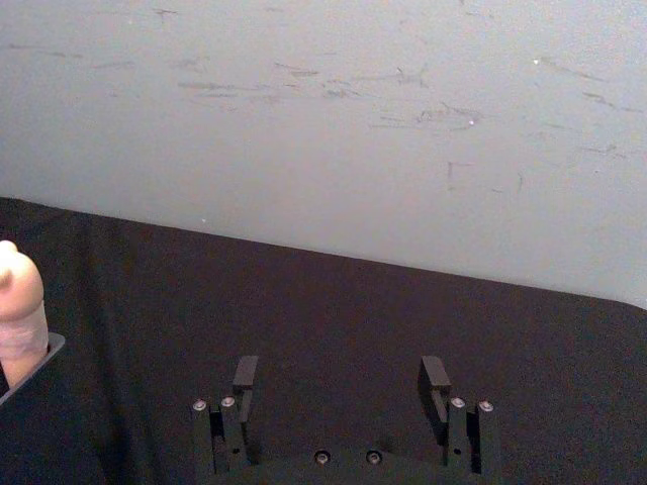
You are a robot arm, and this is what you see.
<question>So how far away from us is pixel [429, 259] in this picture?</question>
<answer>Somewhere near 424 mm.</answer>
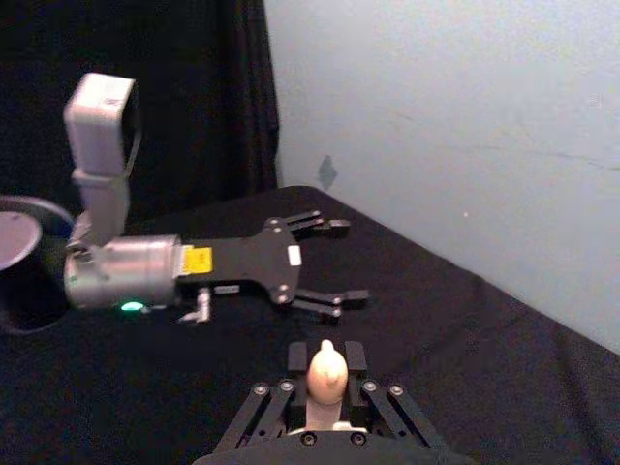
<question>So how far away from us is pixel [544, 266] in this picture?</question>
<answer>Somewhere near 431 mm.</answer>
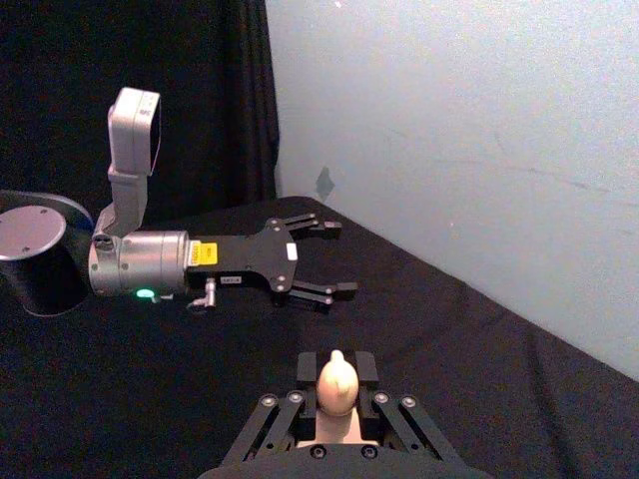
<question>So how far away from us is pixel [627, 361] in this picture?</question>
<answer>Somewhere near 405 mm.</answer>
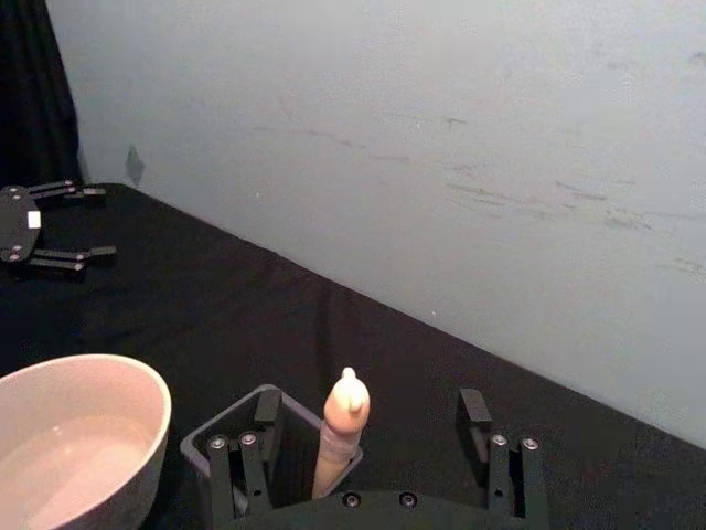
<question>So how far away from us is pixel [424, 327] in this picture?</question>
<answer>Somewhere near 483 mm.</answer>
